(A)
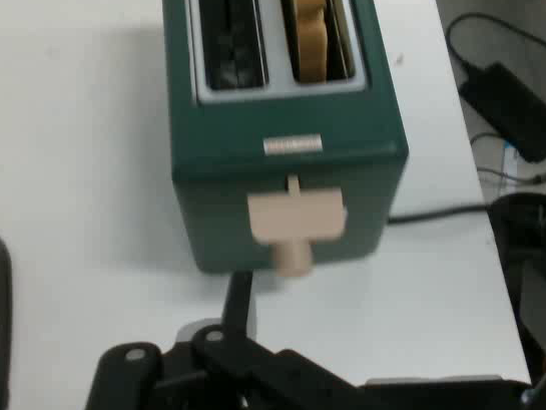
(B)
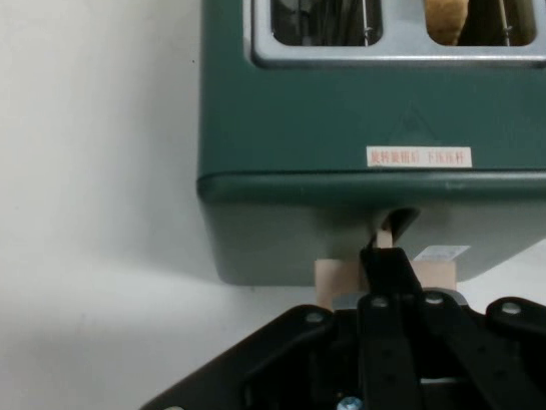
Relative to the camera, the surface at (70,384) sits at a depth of 30.5 centimeters.
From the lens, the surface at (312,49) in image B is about 18.0 centimeters away.
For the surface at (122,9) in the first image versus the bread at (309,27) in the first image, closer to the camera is the bread at (309,27) in the first image.
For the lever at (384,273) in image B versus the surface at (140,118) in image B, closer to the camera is the lever at (384,273) in image B.
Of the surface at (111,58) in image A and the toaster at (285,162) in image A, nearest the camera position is the toaster at (285,162) in image A.
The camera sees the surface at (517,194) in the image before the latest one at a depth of 96.3 centimeters.
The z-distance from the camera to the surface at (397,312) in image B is 14.3 centimeters.
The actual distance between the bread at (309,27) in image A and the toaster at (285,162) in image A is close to 7.3 centimeters.
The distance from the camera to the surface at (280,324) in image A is 43.7 centimeters.
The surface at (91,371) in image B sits 30.7 centimeters from the camera.
